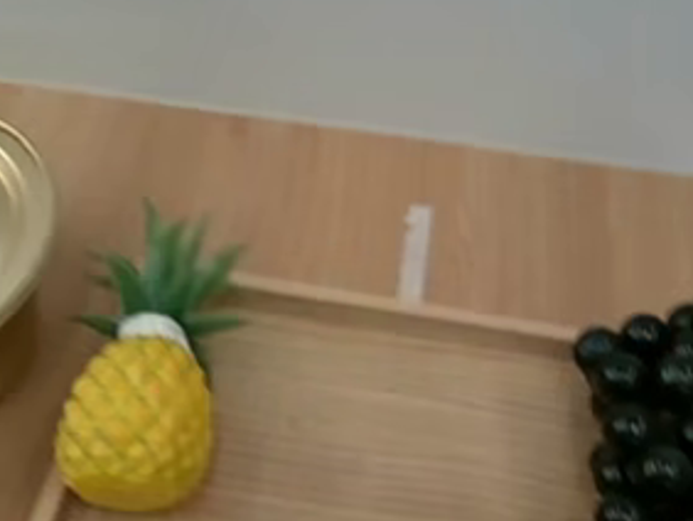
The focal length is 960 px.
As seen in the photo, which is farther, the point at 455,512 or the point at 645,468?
the point at 455,512

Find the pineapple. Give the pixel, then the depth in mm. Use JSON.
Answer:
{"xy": [136, 421], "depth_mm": 362}

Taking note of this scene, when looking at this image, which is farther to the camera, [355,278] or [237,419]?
[355,278]

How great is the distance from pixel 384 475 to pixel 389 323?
0.090 m

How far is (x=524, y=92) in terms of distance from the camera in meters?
0.533

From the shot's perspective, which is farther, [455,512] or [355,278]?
[355,278]

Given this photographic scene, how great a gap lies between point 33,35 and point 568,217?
1.095 feet

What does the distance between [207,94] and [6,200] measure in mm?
189

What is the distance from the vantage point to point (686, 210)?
586mm

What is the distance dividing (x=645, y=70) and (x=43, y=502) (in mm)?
368

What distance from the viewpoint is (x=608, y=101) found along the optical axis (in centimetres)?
52.9

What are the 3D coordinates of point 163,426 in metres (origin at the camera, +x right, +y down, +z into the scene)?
(-0.071, 0.065, 0.364)

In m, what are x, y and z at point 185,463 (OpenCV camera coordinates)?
(-0.063, 0.080, 0.366)

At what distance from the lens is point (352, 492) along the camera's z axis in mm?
417

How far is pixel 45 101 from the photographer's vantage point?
0.594 meters

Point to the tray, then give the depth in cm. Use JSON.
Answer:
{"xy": [377, 443], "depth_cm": 43.9}

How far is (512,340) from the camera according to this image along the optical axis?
48.4 cm

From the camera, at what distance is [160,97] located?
584 mm

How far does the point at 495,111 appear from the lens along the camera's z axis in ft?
1.786
